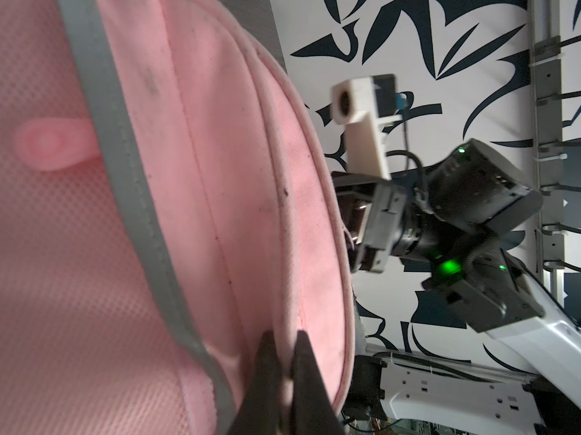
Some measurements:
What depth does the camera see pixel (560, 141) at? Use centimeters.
43.9 cm.
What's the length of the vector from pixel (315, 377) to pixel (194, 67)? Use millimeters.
95 mm.
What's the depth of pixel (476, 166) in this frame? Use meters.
0.186 m.
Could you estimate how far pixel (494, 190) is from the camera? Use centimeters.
18.8 cm.
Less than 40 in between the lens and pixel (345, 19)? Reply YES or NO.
YES.
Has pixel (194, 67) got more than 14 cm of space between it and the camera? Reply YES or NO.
NO.
